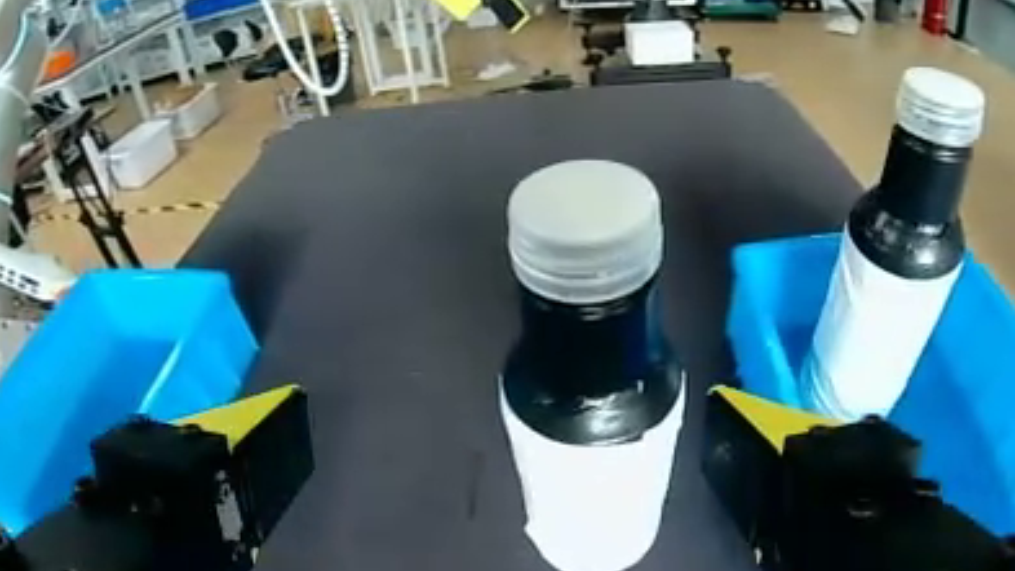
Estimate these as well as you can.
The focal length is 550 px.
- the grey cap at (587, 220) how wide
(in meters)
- approximately 0.038 meters
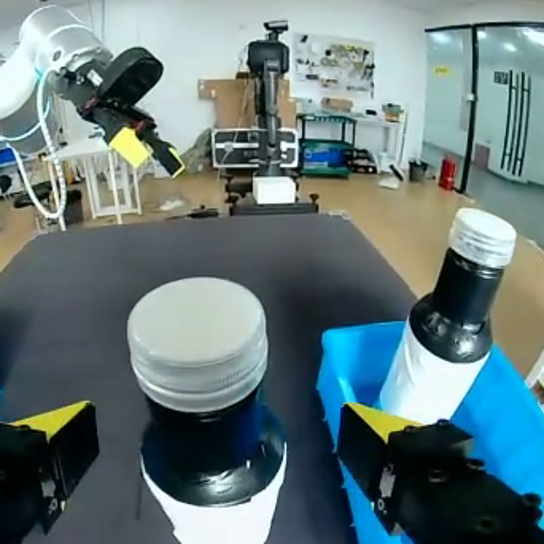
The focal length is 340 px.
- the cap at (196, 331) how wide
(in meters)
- approximately 0.036 meters
